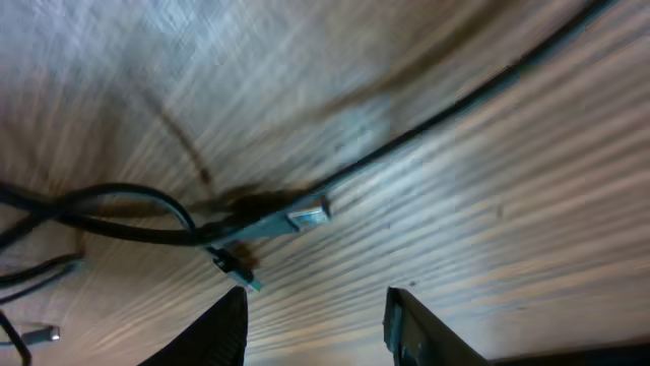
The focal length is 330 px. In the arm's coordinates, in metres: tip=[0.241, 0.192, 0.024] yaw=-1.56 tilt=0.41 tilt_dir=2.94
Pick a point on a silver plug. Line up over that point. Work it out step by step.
Silver plug: pixel (306, 217)
Going straight down, the gripper lands at: (330, 210)
Gap right in the image ~ -0.009 m
Gap up in the image ~ -0.003 m
Image right, in the arm's axes = (cos(yaw), sin(yaw)) = (cos(-1.56), sin(-1.56)) = (0.011, -1.000)
Image up, in the arm's axes = (-sin(yaw), cos(yaw)) = (1.000, 0.011)
Move = gap right * image right + gap up * image up = -0.009 * (0.011, -1.000) + (-0.003) * (1.000, 0.011) = (-0.003, 0.009) m
Goal = tip + move = (0.241, 0.192) + (-0.003, 0.009) = (0.238, 0.201) m
Length of the move = sqrt((-0.003)**2 + 0.009**2) = 0.009 m
Lined up already (within 0.02 m)? 0.009 < 0.02, so yes
